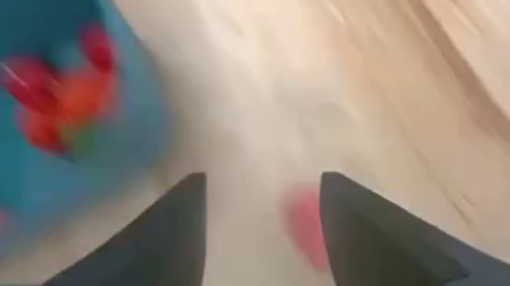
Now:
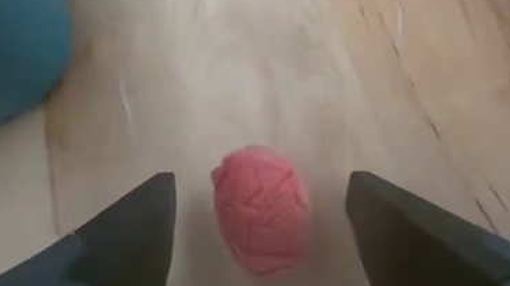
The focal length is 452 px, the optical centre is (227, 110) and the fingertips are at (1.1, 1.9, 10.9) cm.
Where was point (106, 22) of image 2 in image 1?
[191, 106]
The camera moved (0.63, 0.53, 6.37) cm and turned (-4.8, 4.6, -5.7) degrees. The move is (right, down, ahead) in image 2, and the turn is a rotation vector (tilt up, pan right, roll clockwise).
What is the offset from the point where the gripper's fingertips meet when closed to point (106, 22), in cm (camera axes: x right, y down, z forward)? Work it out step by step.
Same point in image 1: (191, 106)
Lens distortion: small
Without the rotation = (191, 106) rotated by (4.8, -4.6, 5.7) degrees = (156, 62)
Disparity in x = 156 - 106 = 50 px
Pixels from centre = 156 - 227 = -71 px
Depth = (focal length · move right - pixels from centre · move ahead) / disparity = (452 · 0.63 - (-71) · 6.37) / 50 = (284.76 - (-452.27)) / 50 = 737.03 / 50 = 14.7 cm
Right of the camera = (x - centre x) · depth / focal length = (106 - 227) · 14.7 / 452 = -3.9 cm
Down from the camera = (y - centre y) · depth / focal length = (22 - 110) · 14.7 / 452 = -2.9 cm
Offset = (right, down, depth) - fingertips = (-3.9, -2.9, 14.7) - (1.1, 1.9, 10.9) = (-5.0, -4.8, 3.8) cm
Between the fingers? no
